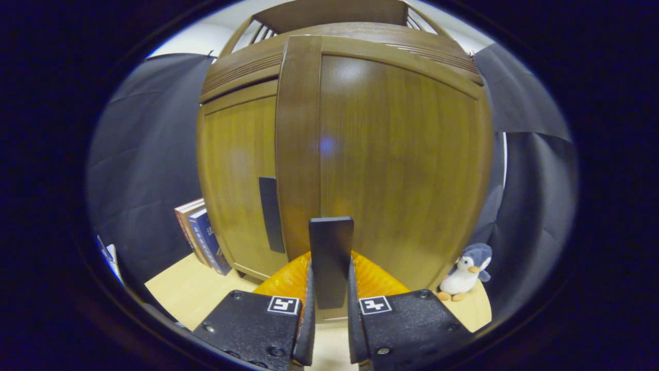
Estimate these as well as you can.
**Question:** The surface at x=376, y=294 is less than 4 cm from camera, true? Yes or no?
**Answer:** No.

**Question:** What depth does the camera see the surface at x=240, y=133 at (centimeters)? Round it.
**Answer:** 24 cm.

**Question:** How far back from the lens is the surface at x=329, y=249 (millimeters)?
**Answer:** 110 mm.

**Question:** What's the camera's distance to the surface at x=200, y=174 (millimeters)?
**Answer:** 291 mm.

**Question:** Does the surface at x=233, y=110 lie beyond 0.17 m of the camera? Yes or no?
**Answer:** Yes.

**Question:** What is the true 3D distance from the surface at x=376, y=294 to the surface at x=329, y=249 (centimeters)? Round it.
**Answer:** 5 cm.

